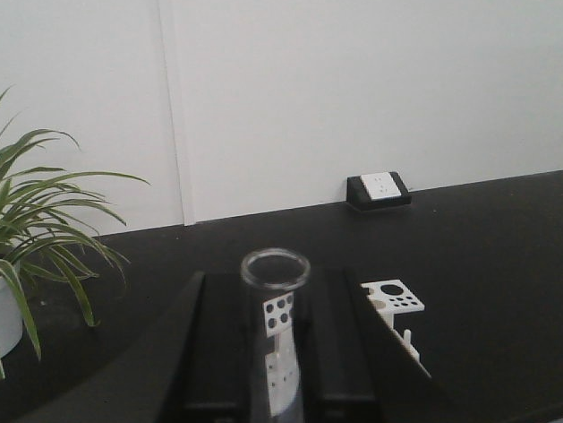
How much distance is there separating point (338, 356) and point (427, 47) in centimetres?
118.0

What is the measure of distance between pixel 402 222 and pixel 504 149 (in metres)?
0.489

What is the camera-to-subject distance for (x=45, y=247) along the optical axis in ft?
2.153

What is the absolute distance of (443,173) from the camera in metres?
1.269

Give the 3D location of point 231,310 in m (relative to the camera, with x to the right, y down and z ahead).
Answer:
(-0.011, 0.022, 0.101)

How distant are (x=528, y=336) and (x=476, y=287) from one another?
0.136 m

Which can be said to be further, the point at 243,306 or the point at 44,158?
the point at 44,158

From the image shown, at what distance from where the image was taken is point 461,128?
1234 millimetres

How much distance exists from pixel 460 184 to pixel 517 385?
820mm

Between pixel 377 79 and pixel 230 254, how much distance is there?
0.578 m

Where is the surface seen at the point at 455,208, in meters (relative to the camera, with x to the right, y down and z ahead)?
(0.436, -0.008, 1.127)

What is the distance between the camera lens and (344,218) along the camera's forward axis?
1085 mm

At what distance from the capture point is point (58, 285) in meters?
0.827

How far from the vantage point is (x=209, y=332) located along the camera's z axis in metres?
0.094

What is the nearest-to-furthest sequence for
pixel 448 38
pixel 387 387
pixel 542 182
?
pixel 387 387 → pixel 448 38 → pixel 542 182

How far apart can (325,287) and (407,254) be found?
0.837m

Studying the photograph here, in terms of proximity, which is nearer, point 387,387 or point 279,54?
point 387,387

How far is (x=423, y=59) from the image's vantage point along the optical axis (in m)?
1.126

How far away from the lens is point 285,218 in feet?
3.595

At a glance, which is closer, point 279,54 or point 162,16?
point 162,16

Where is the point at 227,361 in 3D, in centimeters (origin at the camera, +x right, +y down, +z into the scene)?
(-1.0, 2.9, 8.6)

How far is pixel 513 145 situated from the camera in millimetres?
1309

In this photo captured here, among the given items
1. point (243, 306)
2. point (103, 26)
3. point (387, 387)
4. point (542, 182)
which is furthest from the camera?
point (542, 182)
